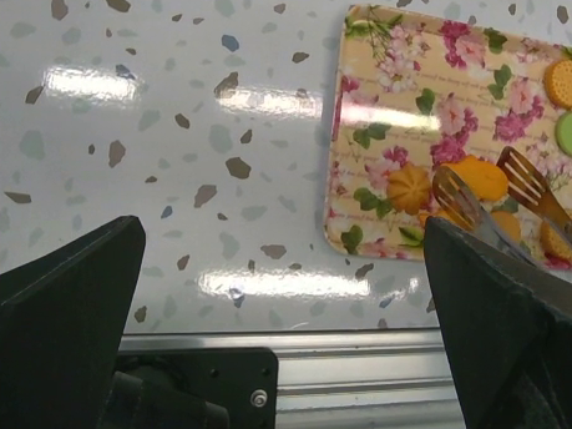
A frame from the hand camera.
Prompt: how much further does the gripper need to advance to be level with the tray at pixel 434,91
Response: Around 24.7 centimeters

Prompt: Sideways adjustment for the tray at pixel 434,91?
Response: 12.4 centimeters to the right

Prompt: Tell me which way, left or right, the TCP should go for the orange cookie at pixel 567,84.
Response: Right

